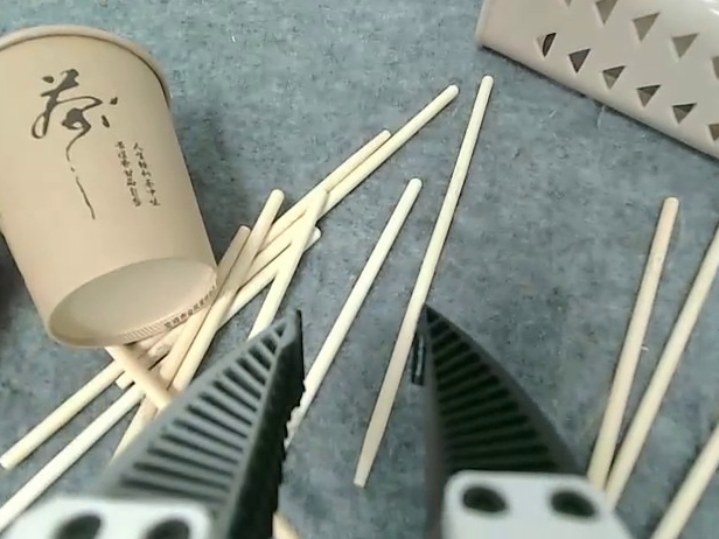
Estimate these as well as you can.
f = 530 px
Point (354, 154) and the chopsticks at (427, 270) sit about 6 centimetres from each other.
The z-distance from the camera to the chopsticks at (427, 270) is 21 centimetres.
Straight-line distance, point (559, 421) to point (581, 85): 15 centimetres.
